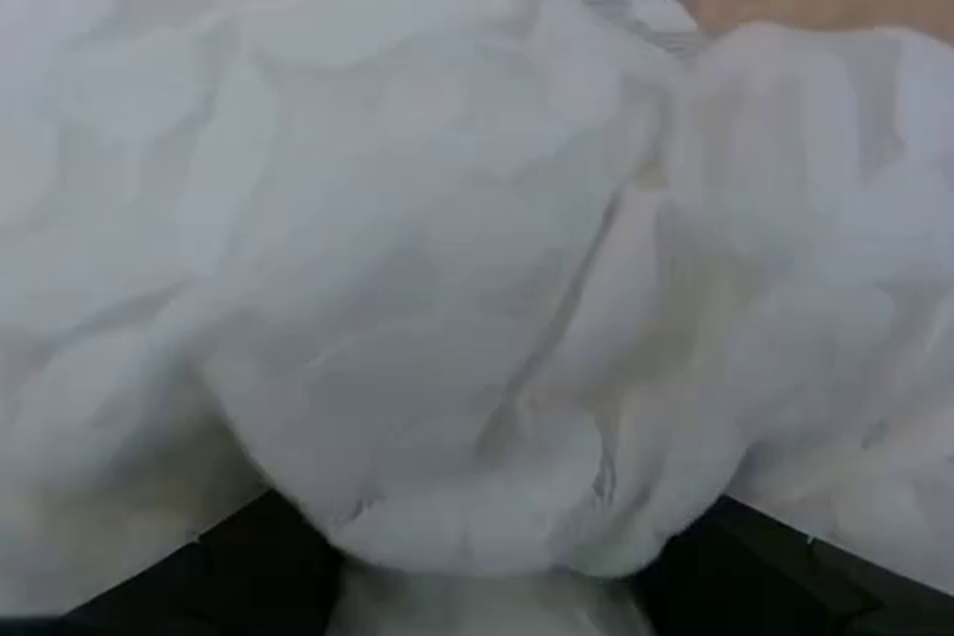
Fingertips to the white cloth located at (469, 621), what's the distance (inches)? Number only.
1.2

